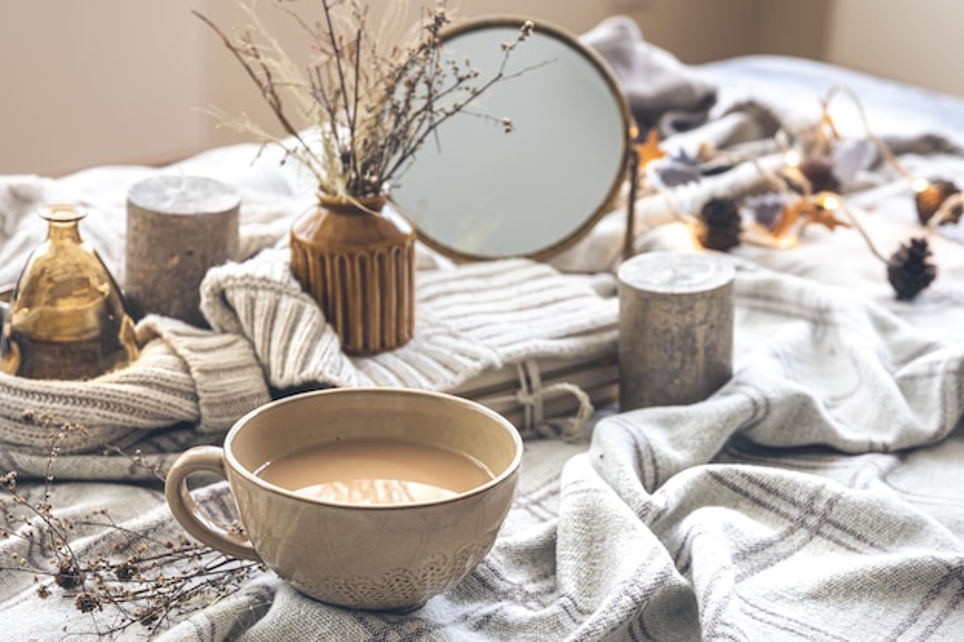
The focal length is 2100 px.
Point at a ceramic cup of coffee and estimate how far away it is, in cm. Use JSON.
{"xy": [361, 493], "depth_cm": 100.5}
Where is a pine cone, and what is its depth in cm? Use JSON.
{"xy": [910, 270], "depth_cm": 140.8}
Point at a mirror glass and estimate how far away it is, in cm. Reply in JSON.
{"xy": [525, 160], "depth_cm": 139.7}
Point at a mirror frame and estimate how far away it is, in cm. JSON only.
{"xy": [624, 151], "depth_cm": 139.4}
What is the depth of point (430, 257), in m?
1.368
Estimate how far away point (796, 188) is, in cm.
160.3
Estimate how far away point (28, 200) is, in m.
1.396
